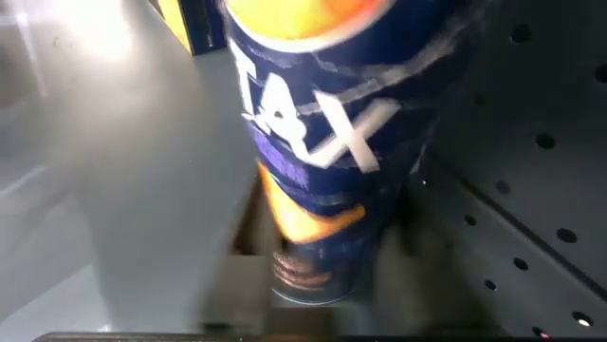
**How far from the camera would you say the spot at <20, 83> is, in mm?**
Relative to the camera, the spot at <20, 83> sits at a depth of 262 millimeters.

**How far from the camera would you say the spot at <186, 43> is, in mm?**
Relative to the camera, the spot at <186, 43> sits at a depth of 274 millimeters.

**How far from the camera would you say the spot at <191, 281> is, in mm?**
Relative to the camera, the spot at <191, 281> sits at a depth of 163 millimeters.

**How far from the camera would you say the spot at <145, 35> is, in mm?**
Relative to the camera, the spot at <145, 35> sits at a depth of 325 millimeters.

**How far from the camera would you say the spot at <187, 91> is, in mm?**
Relative to the camera, the spot at <187, 91> sits at a depth of 264 millimeters.

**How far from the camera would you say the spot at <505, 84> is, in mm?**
Relative to the camera, the spot at <505, 84> sits at a depth of 96 millimeters.

